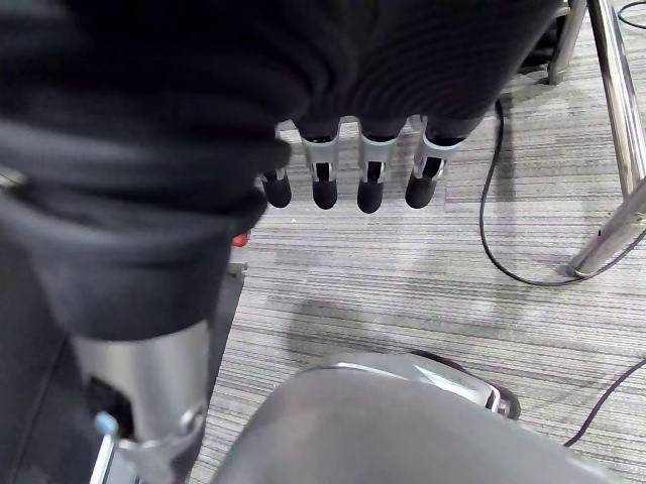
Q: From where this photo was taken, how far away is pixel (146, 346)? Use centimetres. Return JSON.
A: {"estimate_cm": 6.1}
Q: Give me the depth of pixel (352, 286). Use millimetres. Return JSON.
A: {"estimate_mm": 600}
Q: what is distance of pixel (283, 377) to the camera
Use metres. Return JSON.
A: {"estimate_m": 0.592}
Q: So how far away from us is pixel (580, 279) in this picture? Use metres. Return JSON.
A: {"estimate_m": 0.493}
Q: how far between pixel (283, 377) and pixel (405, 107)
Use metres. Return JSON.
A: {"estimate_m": 0.589}
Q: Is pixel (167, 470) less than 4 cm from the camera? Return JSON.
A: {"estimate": false}
